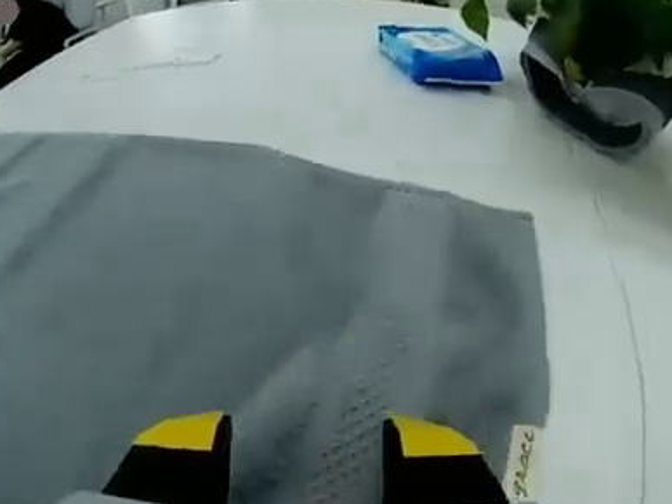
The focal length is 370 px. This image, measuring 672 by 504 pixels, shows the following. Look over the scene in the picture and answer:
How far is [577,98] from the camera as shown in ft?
0.94

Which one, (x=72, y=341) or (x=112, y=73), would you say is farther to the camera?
(x=112, y=73)

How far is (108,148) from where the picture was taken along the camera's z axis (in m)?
0.29

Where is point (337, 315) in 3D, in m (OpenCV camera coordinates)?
(0.001, 0.030, 0.173)

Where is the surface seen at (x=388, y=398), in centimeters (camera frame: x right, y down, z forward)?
(2.3, 6.1, 14.4)

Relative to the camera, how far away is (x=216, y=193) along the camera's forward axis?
9.24 inches

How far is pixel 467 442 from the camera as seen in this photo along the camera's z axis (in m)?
0.09

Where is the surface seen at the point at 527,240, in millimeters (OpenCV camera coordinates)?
(120, -7, 208)

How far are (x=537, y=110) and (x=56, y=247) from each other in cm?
47.0

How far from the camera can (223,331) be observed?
165 mm

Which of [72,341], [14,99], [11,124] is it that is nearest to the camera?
[72,341]

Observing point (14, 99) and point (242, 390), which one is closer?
point (242, 390)

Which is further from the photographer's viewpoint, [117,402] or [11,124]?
[11,124]

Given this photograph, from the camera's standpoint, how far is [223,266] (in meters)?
0.19

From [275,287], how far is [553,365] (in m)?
0.15

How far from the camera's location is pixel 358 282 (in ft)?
0.61

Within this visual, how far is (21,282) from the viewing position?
177 mm

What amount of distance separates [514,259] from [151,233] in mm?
220

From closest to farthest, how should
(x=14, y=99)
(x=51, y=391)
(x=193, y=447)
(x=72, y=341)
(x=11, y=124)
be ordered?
(x=193, y=447) → (x=51, y=391) → (x=72, y=341) → (x=11, y=124) → (x=14, y=99)

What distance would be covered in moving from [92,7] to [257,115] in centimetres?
243.7

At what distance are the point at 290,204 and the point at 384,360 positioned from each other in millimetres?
117

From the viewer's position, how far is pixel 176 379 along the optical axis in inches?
5.73

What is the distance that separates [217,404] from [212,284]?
0.07 m
